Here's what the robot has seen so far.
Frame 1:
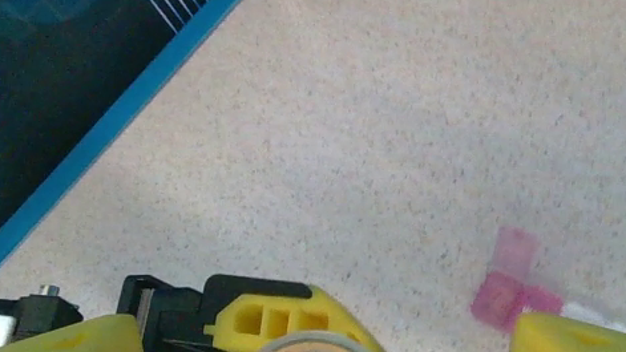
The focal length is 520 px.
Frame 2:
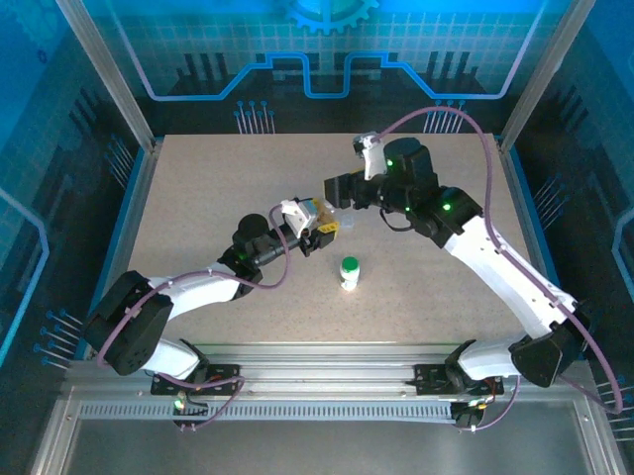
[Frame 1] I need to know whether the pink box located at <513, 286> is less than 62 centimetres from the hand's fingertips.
Yes
